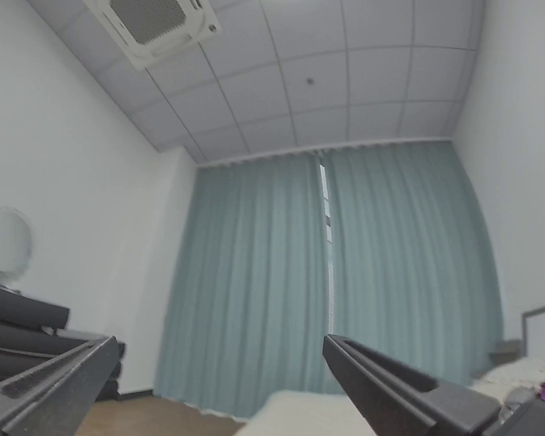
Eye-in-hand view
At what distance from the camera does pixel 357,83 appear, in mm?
Roughly 1976 mm

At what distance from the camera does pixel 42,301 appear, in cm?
Roughly 88.1 cm

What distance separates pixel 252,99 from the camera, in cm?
Roughly 215.3 cm

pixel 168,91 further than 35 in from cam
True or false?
True

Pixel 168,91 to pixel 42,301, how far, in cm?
Roughly 218.2 cm

